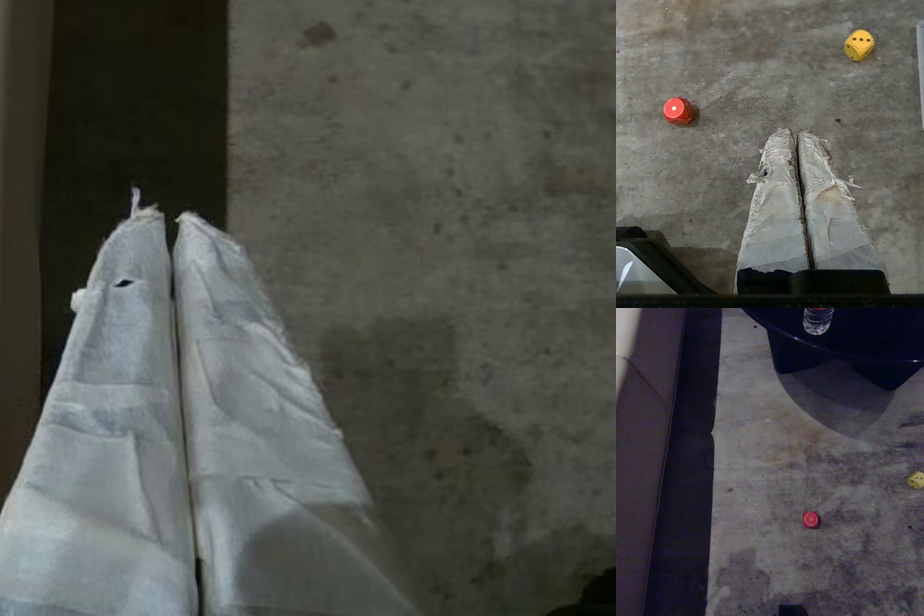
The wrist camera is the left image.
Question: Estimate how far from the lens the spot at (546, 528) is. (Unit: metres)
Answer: It's roughly 0.680 metres from the lens.

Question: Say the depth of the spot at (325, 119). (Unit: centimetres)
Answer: Depth: 69.7 centimetres.

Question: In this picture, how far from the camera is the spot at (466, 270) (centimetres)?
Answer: About 69.9 centimetres from the camera.

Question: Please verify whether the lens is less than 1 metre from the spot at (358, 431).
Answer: yes

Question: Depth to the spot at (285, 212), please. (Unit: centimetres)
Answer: 67.8 centimetres from the camera.

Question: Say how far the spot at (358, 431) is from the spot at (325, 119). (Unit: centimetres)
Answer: I get 23.2 centimetres.

